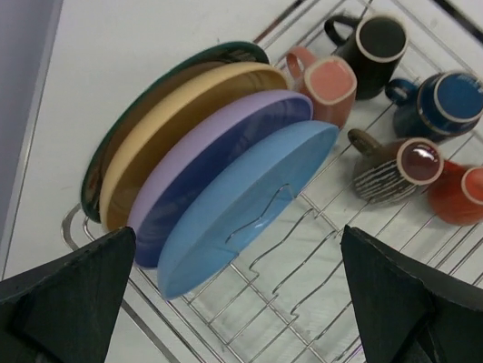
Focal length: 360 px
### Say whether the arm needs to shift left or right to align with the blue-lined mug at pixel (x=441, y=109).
I'd say right.

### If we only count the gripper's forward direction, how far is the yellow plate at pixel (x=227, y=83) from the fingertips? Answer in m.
Something like 0.127 m.

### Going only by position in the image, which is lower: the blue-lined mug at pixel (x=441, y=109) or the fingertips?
In the image, the fingertips appear lower than the blue-lined mug at pixel (x=441, y=109).

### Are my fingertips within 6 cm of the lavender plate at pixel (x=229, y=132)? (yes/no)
no

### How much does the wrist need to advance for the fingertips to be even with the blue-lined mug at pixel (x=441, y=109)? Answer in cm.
19.2 cm more.

